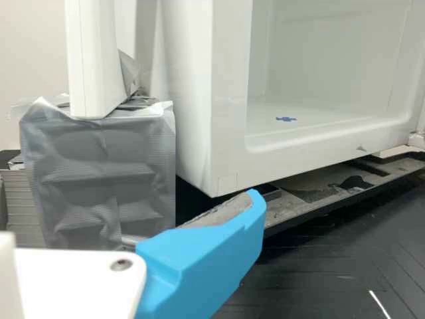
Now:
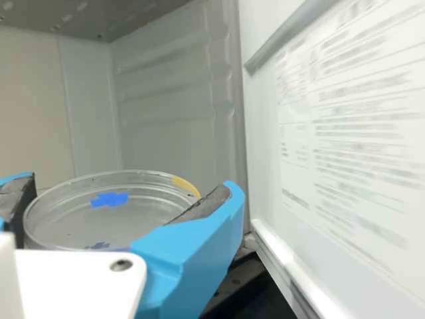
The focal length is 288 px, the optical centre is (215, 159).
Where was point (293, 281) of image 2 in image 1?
out of view
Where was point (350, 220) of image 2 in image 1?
out of view
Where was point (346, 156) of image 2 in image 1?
out of view
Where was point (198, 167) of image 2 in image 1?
[371, 62]
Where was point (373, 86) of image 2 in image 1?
out of view
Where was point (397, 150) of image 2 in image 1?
out of view
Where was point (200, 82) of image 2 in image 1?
out of view
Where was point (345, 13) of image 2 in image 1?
out of view
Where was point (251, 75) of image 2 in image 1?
out of view
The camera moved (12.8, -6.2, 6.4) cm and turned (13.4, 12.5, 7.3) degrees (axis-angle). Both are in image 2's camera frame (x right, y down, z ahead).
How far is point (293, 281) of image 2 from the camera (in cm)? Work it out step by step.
In image 1: out of view, so can't triangulate
Depth ≈ 20.6 cm
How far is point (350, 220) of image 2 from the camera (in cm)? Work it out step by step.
In image 1: out of view, so can't triangulate
Depth ≈ 14.2 cm
